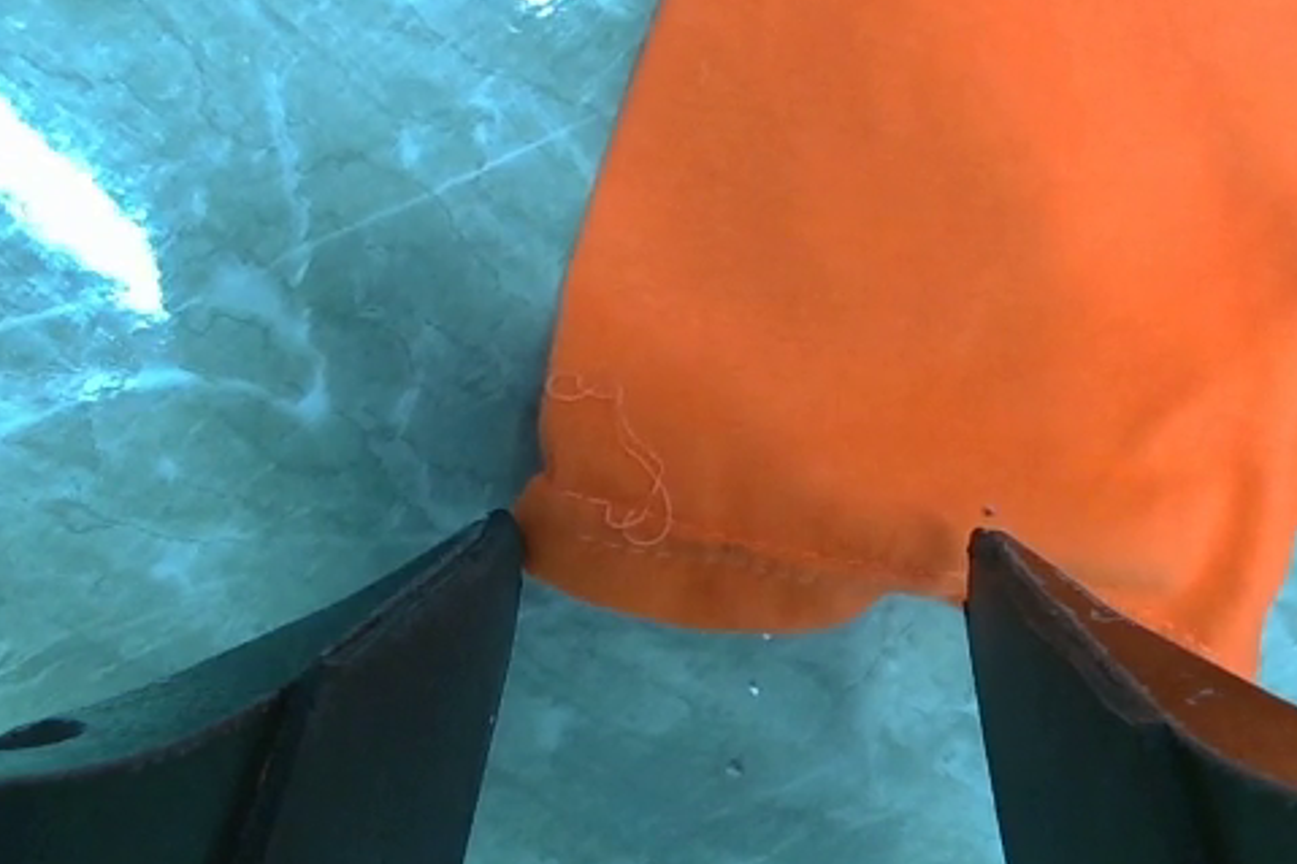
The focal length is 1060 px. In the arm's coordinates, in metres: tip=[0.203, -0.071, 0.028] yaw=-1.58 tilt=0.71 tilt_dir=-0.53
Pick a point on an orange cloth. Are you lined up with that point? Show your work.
Orange cloth: at (1125, 174)
Going straight down, the gripper lands at: (701, 504)
Offset right in the picture ≈ 0.073 m
Offset up in the picture ≈ 0.049 m
Picture right, in the arm's axes = (cos(yaw), sin(yaw)) = (cos(-1.58), sin(-1.58)) = (-0.009, -1.000)
Picture up, in the arm's axes = (-sin(yaw), cos(yaw)) = (1.000, -0.009)
Move = offset right × picture right + offset up × picture up = 0.073 × (-0.009, -1.000) + 0.049 × (1.000, -0.009) = (0.048, -0.073) m
Goal = tip + move = (0.203, -0.071) + (0.048, -0.073) = (0.251, -0.144) m
Length of the move = √(0.048² + (-0.073)²) = 0.087 m
Lined up (within 0.02 m)? 0.087 ≥ 0.02, so no
